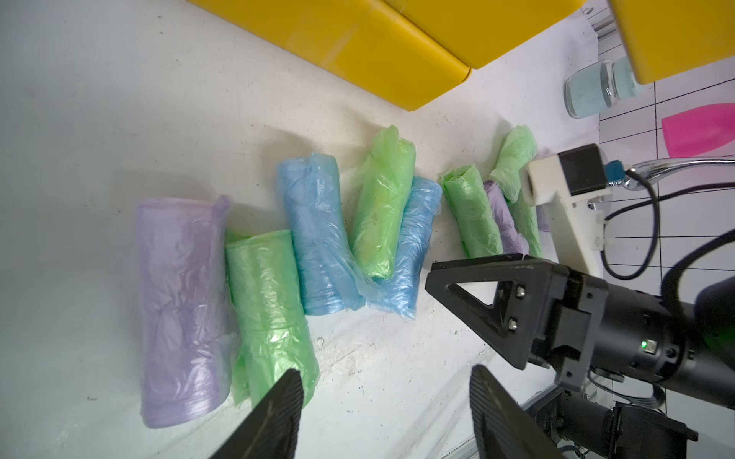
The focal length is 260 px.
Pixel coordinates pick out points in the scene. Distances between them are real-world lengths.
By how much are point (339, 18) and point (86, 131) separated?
0.14 metres

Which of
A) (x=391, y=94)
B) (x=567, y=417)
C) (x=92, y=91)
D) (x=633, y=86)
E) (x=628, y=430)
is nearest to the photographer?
(x=92, y=91)

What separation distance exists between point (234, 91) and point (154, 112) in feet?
0.14

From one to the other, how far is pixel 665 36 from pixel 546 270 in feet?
0.48

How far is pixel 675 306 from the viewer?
16.7cm

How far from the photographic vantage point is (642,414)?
34.1 cm

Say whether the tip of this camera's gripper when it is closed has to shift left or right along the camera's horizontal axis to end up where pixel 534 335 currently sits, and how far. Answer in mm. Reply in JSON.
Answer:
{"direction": "right", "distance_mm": 96}

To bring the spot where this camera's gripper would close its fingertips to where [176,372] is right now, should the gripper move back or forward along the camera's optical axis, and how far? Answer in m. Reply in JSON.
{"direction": "forward", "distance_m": 0.027}

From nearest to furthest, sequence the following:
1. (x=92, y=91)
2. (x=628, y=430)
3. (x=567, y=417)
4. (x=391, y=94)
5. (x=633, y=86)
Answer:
(x=92, y=91) → (x=391, y=94) → (x=628, y=430) → (x=567, y=417) → (x=633, y=86)

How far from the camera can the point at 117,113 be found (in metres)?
0.13

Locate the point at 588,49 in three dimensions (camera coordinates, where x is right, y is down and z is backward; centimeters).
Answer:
(47.9, -38.8, -59.1)

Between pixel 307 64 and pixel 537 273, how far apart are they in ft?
0.69

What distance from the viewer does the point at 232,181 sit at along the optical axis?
0.16 metres

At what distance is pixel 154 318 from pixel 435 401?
25.2 cm

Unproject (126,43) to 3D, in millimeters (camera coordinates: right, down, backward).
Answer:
(-132, -91, -135)

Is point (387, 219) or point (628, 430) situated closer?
point (387, 219)

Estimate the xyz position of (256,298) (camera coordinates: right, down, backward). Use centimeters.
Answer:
(-6.8, 3.6, -14.2)

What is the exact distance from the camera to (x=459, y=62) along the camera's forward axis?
0.593ft

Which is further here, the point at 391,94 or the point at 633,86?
the point at 633,86

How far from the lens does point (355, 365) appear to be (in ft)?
0.70

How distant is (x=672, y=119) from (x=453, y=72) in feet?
1.94

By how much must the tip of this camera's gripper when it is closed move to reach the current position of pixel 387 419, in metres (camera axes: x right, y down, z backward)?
(0.007, 0.108, -0.135)

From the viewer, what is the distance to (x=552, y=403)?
40.3cm

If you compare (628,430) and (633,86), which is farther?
(633,86)

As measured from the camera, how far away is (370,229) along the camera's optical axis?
18.8cm

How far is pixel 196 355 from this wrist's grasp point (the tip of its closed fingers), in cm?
9.6

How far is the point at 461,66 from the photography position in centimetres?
18.3
